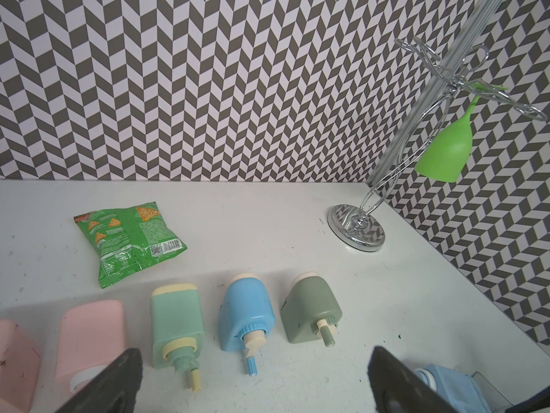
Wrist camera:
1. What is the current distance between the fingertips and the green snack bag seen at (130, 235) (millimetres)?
Estimated at 316 millimetres.
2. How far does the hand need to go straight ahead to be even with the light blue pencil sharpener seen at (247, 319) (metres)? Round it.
About 0.13 metres along the axis.
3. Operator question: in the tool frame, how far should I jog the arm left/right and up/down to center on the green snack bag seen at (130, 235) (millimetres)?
To center the green snack bag seen at (130, 235) on the tool axis, the gripper moves 174 millimetres to the left and 94 millimetres down.
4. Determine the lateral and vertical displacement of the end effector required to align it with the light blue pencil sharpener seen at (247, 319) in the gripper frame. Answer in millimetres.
Move the gripper 6 millimetres to the right and 127 millimetres down.
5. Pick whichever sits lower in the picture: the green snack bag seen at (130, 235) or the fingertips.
The fingertips are lower in the picture.
